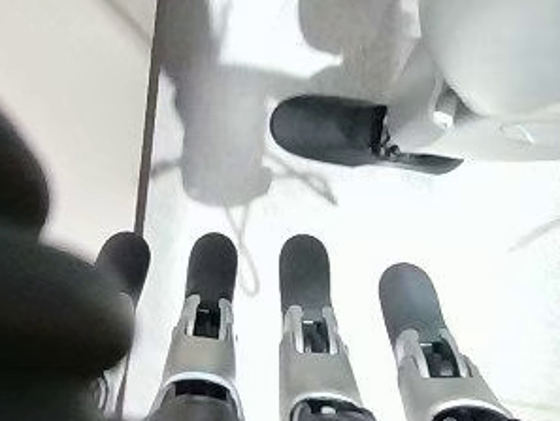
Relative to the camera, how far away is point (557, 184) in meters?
0.555

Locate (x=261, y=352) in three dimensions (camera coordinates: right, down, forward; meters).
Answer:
(-0.019, 0.140, 0.551)

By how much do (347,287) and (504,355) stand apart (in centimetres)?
15.2

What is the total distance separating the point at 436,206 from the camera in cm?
55.6

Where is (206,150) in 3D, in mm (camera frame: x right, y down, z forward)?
(-75, -60, 564)

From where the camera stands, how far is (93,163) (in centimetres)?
41.1

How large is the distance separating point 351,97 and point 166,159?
0.190m

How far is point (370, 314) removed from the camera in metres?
0.551

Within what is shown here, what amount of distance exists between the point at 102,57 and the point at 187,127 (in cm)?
16.2

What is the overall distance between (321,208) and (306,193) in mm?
21

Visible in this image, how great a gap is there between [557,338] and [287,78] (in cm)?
34.7

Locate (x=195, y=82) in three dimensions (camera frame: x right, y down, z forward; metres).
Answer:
(-0.087, -0.129, 0.569)

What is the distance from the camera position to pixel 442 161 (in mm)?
544

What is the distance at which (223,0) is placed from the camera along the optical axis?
1.887ft

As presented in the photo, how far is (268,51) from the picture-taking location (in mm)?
571

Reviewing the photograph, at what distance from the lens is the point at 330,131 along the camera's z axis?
0.534 metres

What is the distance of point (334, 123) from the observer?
21.00 inches

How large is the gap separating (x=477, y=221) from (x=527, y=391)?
16.2cm
